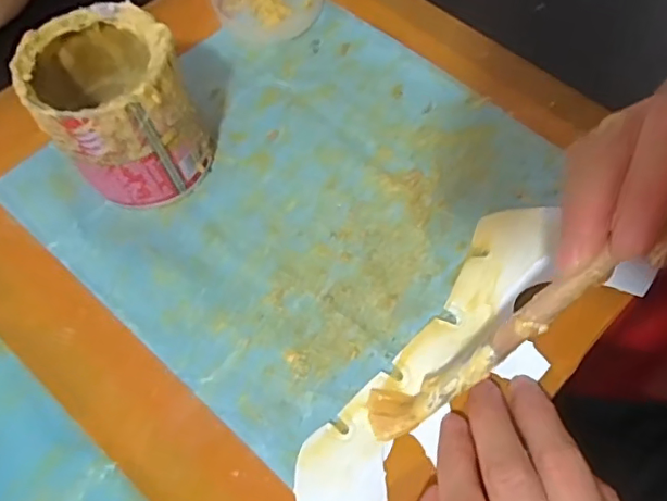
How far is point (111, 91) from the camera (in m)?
0.262
